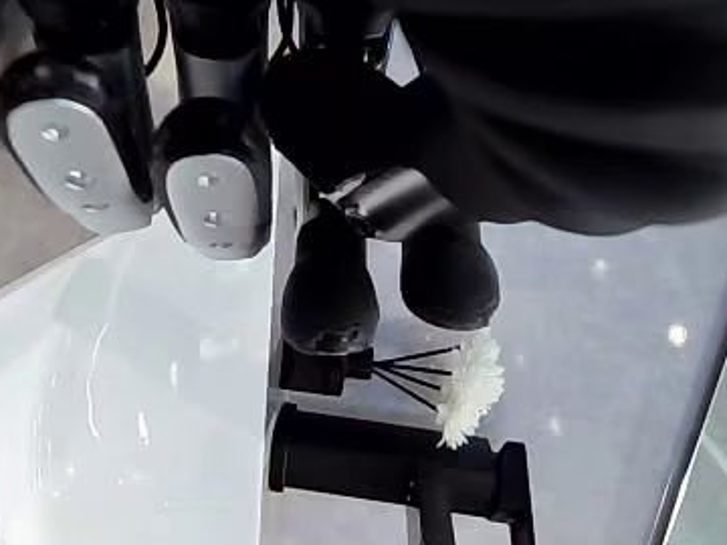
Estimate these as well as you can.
(1) How far is the spot at pixel (469,178) from me, looking through this camera, in centimetres? Leave out the unit.
Solution: 7.4
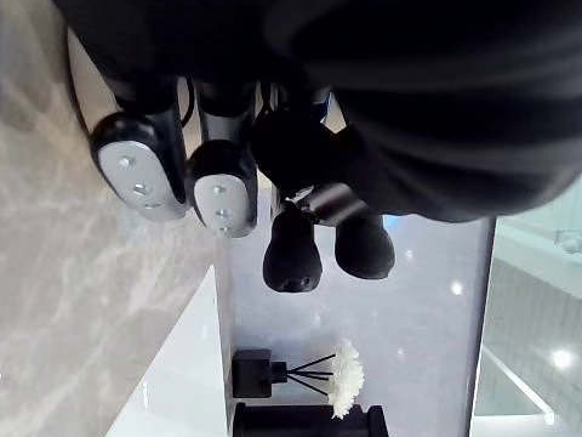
(2) How far is the spot at pixel (64,126) from me, looking through this camera, in centimetres? Leave out the unit.
Solution: 10.3
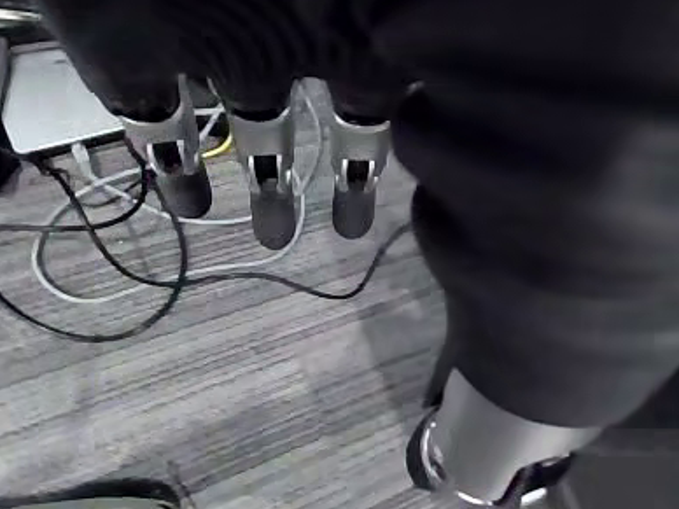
(3) How far is the spot at pixel (557,375) from me, looking through this camera, in centimetres? Leave out the unit.
Solution: 8.5
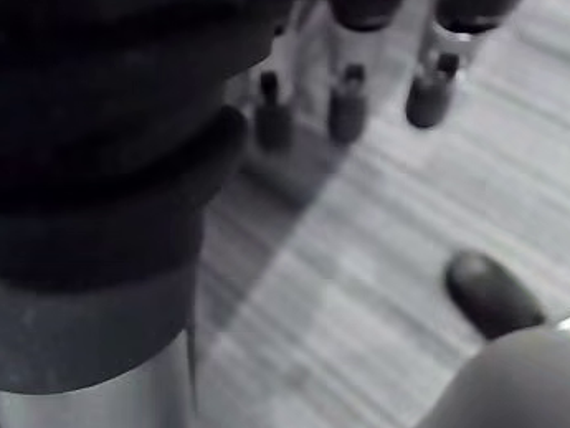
(4) How far is the spot at pixel (93,90) from me, looking through this camera, in centimetres? Leave out the unit.
Solution: 4.9
